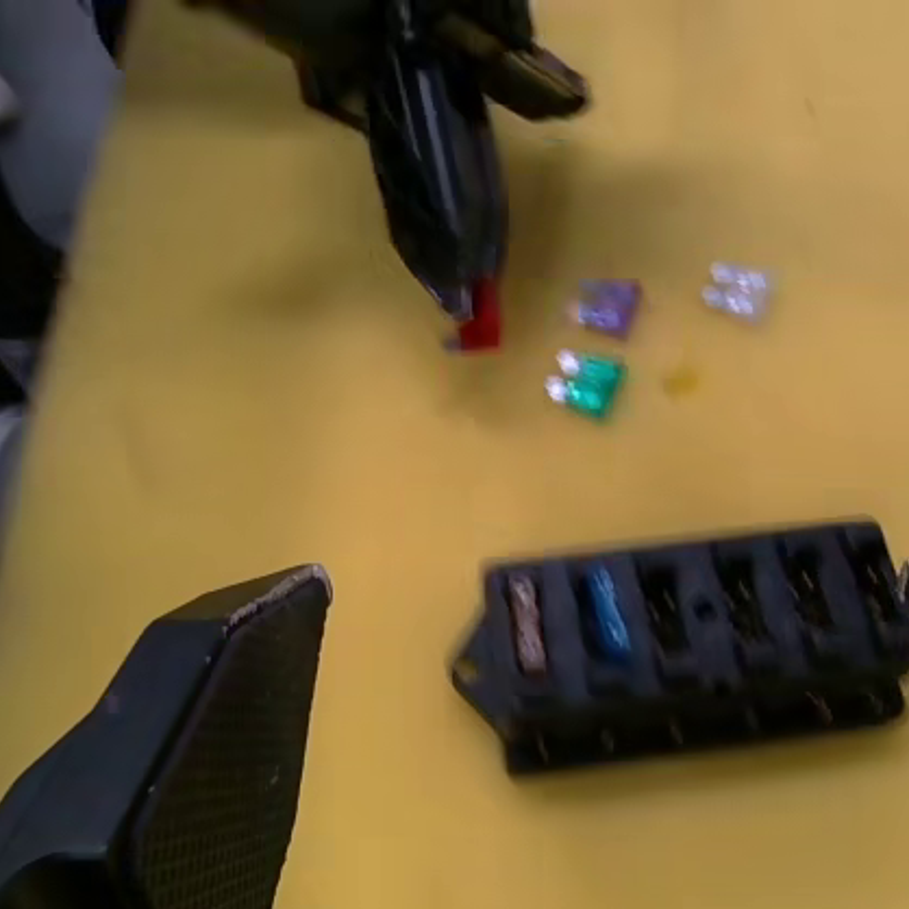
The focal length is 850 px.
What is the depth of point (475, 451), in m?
0.229
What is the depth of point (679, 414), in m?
0.237
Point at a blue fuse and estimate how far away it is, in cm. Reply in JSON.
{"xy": [599, 614], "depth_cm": 17.6}
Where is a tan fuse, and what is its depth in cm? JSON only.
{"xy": [527, 623], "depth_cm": 17.5}
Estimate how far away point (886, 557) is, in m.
0.183
